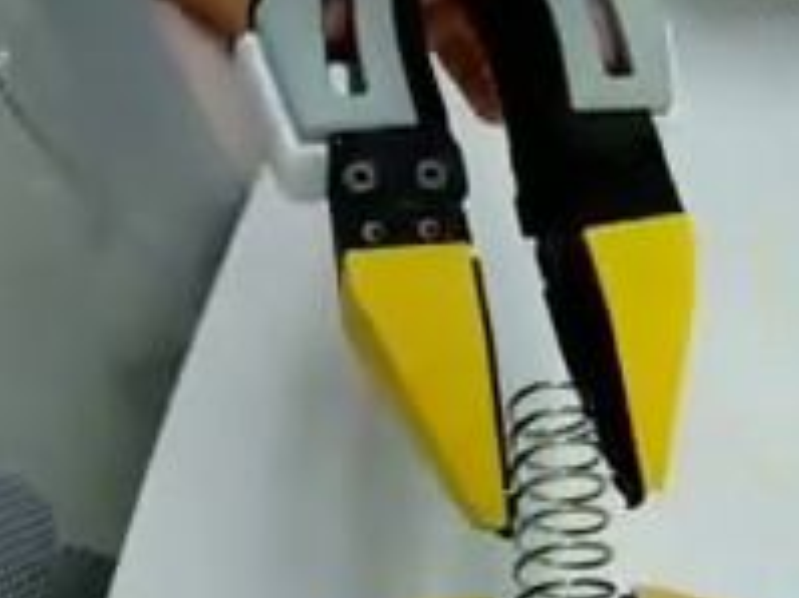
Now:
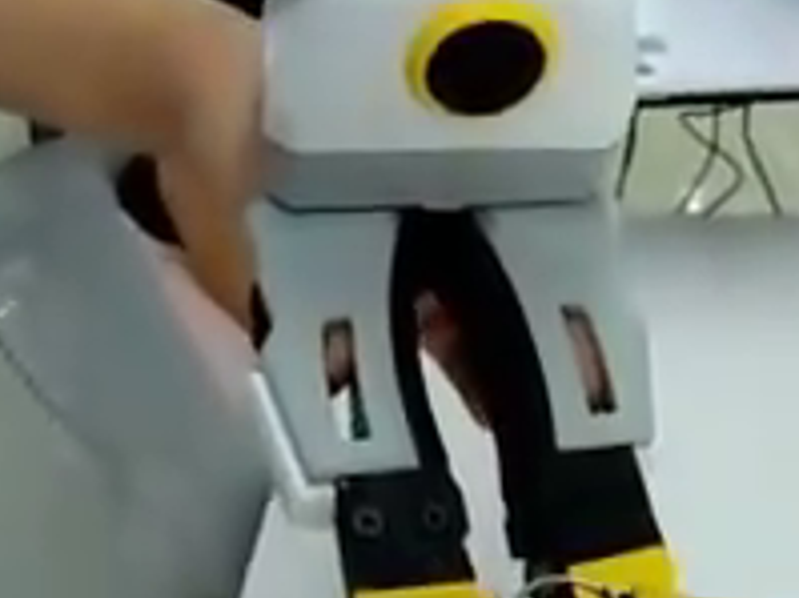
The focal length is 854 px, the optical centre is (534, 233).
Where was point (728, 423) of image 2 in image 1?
[713, 181]
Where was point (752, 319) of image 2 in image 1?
[748, 85]
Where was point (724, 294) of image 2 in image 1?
[722, 58]
